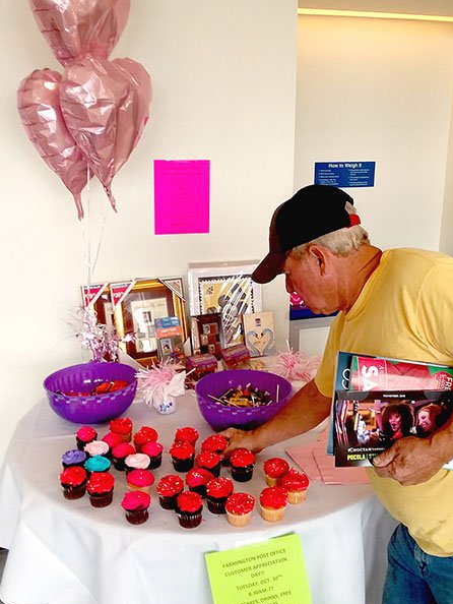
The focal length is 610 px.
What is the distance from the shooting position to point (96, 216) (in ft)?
7.57

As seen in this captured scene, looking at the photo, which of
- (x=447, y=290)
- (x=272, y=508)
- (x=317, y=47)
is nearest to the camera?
(x=447, y=290)

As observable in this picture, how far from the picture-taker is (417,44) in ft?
10.0

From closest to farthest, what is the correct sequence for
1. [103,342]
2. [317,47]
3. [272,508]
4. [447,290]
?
[447,290]
[272,508]
[103,342]
[317,47]

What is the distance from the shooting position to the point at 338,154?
3.06 metres

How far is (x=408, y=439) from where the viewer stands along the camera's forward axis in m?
1.10

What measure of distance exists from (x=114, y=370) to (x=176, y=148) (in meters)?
0.90

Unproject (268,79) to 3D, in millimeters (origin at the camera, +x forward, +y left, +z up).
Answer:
(2357, -163, 857)

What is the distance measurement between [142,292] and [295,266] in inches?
47.2

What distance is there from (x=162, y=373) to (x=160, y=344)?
507 mm

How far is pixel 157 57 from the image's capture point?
2238 millimetres

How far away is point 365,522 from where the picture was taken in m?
1.40

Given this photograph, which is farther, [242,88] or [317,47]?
[317,47]

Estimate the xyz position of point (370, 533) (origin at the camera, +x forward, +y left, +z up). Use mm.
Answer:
(1444, -348, -559)

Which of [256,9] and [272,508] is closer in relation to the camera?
[272,508]

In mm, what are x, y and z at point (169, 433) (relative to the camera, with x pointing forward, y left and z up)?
(1713, 162, -373)

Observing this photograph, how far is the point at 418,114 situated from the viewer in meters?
3.16

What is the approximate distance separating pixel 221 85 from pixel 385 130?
1151mm

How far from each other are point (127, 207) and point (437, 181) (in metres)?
1.84

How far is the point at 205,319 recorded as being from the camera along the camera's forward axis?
7.66ft

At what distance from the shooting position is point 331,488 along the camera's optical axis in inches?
55.8

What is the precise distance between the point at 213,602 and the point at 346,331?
630mm

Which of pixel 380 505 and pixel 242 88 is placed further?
pixel 242 88
